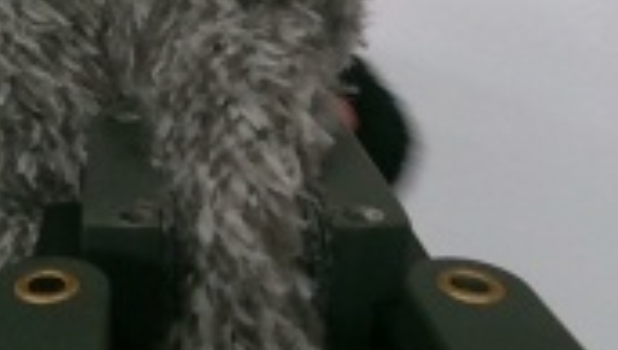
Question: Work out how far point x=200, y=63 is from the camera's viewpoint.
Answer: 0.086 meters

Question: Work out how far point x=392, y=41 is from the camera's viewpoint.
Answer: 0.273 meters

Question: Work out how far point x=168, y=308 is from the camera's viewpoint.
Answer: 0.079 meters

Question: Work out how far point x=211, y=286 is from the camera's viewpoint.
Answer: 0.077 meters

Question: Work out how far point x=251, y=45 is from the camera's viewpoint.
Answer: 0.086 meters

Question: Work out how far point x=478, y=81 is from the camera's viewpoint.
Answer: 0.262 meters

